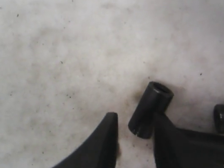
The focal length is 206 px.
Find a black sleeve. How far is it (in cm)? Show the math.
Location: (151, 109)
Edge pixels: (136, 135), (163, 85)
Apparent size = sqrt((163 - 136)**2 + (135 - 85)**2) = 57 px
Physical size ~ 3.7 cm
Distance = focal length * physical size / apparent size = 206 * 3.7 / 57 = 13.4 cm
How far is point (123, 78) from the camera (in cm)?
14.2
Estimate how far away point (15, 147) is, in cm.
16.5
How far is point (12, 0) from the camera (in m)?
0.142
